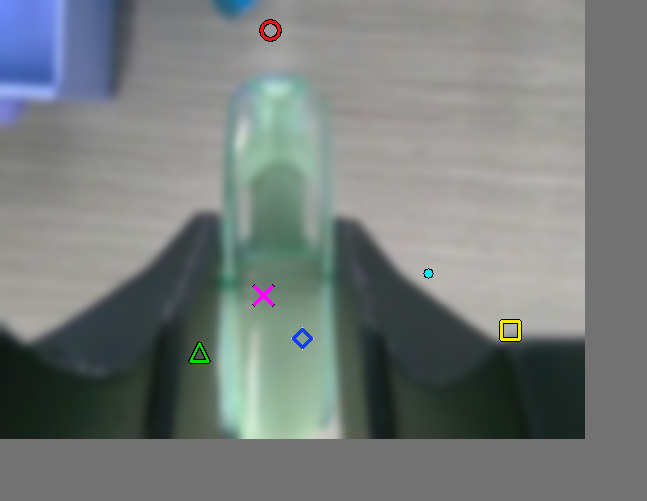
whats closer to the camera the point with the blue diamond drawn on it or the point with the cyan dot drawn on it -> I'd say the point with the blue diamond drawn on it.
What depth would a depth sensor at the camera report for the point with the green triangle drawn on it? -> About 95 millimetres from the camera.
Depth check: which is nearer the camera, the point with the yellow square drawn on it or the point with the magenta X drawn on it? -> The closer one is the point with the magenta X drawn on it.
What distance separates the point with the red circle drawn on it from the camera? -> The depth is 292 millimetres.
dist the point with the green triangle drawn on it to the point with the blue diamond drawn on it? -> Straight line: 62 millimetres.
